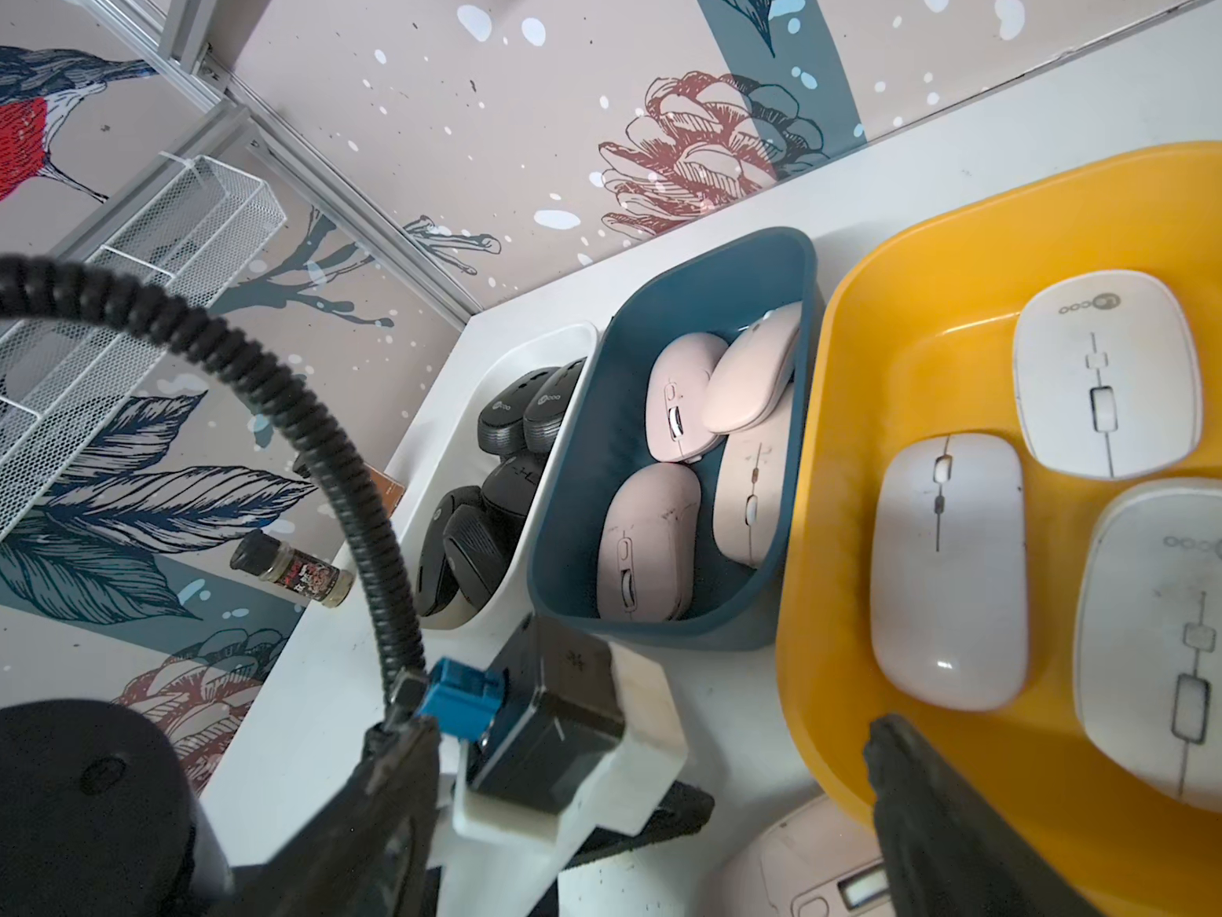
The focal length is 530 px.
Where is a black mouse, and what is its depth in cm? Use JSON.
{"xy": [551, 401], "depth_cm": 39.1}
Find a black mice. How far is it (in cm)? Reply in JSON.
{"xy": [436, 577], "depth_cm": 38.1}
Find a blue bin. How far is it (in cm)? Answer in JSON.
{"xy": [750, 276], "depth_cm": 35.7}
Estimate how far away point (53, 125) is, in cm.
53.6
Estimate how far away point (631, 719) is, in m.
0.125
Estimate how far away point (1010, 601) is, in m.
0.194
